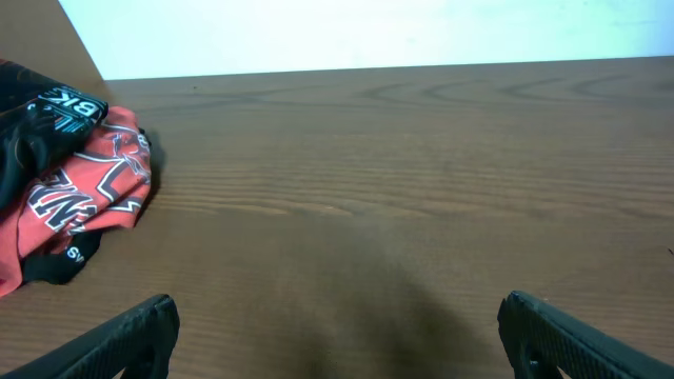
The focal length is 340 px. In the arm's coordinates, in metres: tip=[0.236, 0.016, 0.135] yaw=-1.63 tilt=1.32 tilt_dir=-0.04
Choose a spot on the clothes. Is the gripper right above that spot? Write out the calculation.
Clothes: at (73, 180)
Where the gripper would land: below the picture
Gap right in the picture ~ -0.268 m
Gap up in the picture ~ 0.205 m
Picture right, in the arm's axes = (cos(yaw), sin(yaw)) = (cos(-1.63), sin(-1.63)) = (-0.059, -0.998)
Picture up, in the arm's axes = (-sin(yaw), cos(yaw)) = (0.998, -0.059)
Move = gap right * picture right + gap up * picture up = -0.268 * (-0.059, -0.998) + 0.205 * (0.998, -0.059) = (0.220, 0.255) m
New position = tip + move = (0.236, 0.016) + (0.220, 0.255) = (0.456, 0.271) m
Length of the move = sqrt(0.220**2 + 0.255**2) = 0.337 m
Lined up (within 0.02 m)? 0.337 >= 0.02, so no
